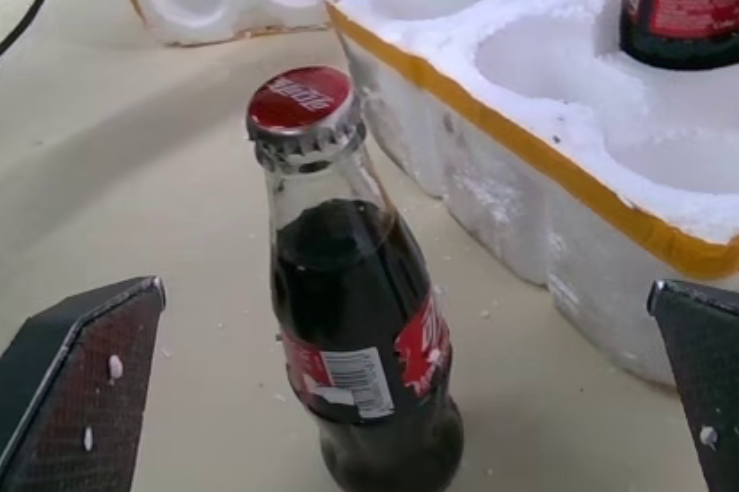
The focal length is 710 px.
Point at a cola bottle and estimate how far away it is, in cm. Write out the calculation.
Position in the image: (368, 349)
Edges: (273, 305), (427, 274)
Size in the image = √((427 - 273)² + (305 - 274)²) = 157 px
Real size ≈ 4.6 cm
Depth = focal length × real size / size in the image = 710 × 4.6 / 157 = 20.8 cm
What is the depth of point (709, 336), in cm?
8.6
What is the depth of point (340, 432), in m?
0.232
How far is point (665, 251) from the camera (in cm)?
21.1
